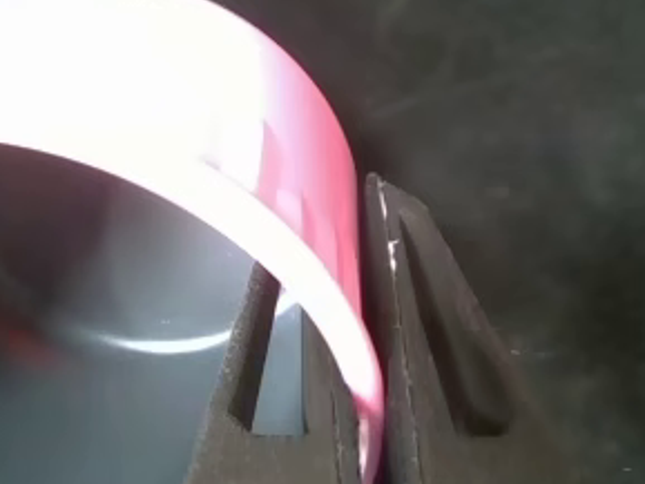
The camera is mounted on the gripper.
Prompt: distance from camera to the point at (21, 228)?
Response: It's 11 centimeters away.

Prompt: Distance of the small pink saucepan at (166, 50) from the lens?
Response: 8 centimeters.

Prompt: the depth at the point at (34, 462)?
Response: Approximately 10 centimeters.

Prompt: Checking: how far is the point at (391, 440) from my camera right now?
Response: 7 centimeters, roughly.

Prompt: Next: the point at (329, 355) or the point at (126, 208), which is closer to the camera?
Response: The point at (329, 355) is closer.

Prompt: Guess how far the point at (416, 233) is from the lens.
Response: The point at (416, 233) sits about 9 centimeters away.

